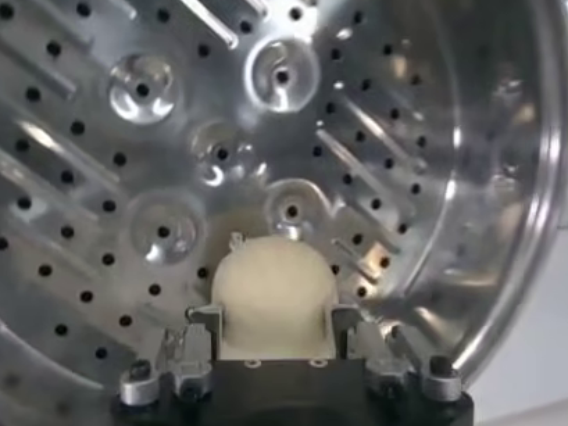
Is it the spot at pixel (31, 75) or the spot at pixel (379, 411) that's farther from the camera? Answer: The spot at pixel (31, 75)
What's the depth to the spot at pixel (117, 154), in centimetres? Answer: 22 centimeters
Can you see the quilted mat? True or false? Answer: False
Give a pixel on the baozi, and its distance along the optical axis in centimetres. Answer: (274, 296), 23 centimeters
